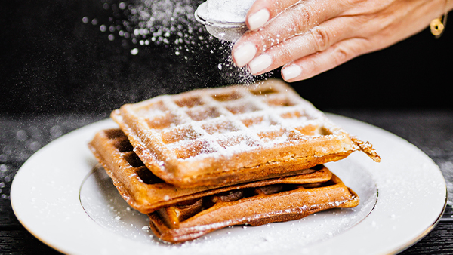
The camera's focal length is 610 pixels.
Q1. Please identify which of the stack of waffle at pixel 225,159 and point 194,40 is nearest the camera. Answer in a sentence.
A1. Between the stack of waffle at pixel 225,159 and point 194,40, the one closer to the camera is the stack of waffle at pixel 225,159.

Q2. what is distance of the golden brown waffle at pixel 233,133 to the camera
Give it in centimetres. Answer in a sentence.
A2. The golden brown waffle at pixel 233,133 lies at roughly 36.4 cm from the camera.

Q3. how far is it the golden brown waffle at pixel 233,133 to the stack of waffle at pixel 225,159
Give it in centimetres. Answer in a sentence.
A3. A string stretched from the golden brown waffle at pixel 233,133 to the stack of waffle at pixel 225,159 would measure 3.7 cm.

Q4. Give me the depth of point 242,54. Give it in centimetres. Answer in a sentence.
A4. Point 242,54 is at a depth of 35.4 cm.

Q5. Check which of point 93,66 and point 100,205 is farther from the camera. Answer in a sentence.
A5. Of point 93,66 and point 100,205, the one sitting further away is point 93,66.

